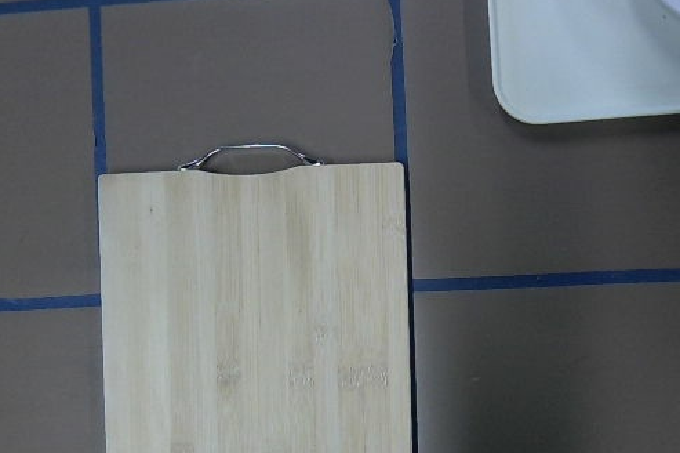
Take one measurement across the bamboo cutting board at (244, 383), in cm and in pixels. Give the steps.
Real size ≈ 24.6 cm
Opposite edges: (105, 387), (409, 379)
Size in pixels = √((409 - 105)² + (387 - 379)²) = 304 px
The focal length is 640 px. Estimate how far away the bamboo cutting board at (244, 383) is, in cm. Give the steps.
Depth = focal length · real size / size in pixels = 640 · 24.6 / 304 = 51.8 cm
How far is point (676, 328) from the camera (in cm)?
47.8
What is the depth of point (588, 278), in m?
0.485
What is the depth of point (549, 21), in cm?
48.2
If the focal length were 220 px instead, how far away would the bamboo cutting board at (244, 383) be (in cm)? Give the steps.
Depth = focal length · real size / size in pixels = 220 · 24.6 / 304 = 17.8 cm
